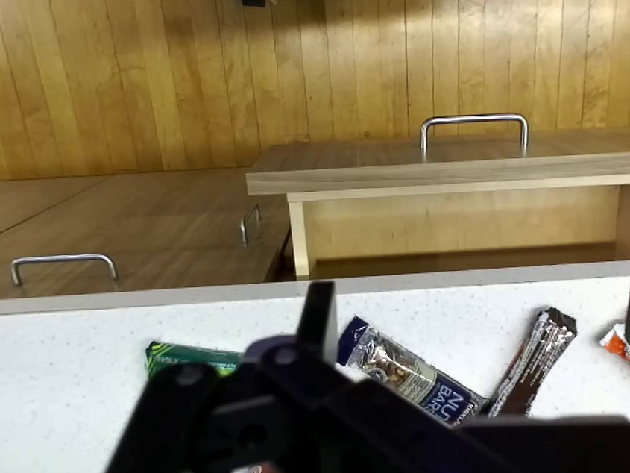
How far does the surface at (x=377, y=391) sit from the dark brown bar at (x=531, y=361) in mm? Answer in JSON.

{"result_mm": 396}

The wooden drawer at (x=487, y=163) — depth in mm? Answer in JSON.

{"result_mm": 463}

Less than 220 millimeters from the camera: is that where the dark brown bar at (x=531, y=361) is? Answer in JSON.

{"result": false}

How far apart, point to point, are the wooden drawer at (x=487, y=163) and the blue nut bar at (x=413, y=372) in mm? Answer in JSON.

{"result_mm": 194}

